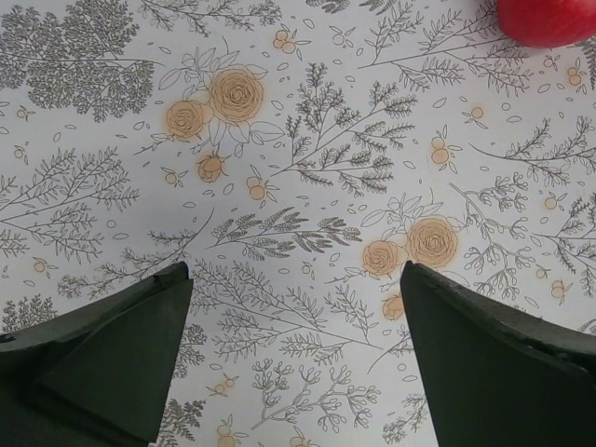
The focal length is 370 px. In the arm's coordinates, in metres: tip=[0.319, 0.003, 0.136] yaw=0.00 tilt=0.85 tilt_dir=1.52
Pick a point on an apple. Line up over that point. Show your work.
Apple: pixel (538, 23)
Spot straight below the gripper: (290, 245)
Gap right in the picture ≈ 0.154 m
Gap up in the picture ≈ 0.141 m
Picture right, in the arm's axes = (cos(yaw), sin(yaw)) = (cos(0.00), sin(0.00)) = (1.000, 0.000)
Picture up, in the arm's axes = (-sin(yaw), cos(yaw)) = (0.000, 1.000)
Move = gap right × picture right + gap up × picture up = 0.154 × (1.000, 0.000) + 0.141 × (0.000, 1.000) = (0.154, 0.141) m
Goal = tip + move = (0.319, 0.003) + (0.154, 0.141) = (0.473, 0.144) m
Length of the move = √(0.154² + 0.141²) = 0.209 m
Lined up already (within 0.02 m)? 0.209 ≥ 0.02, so no
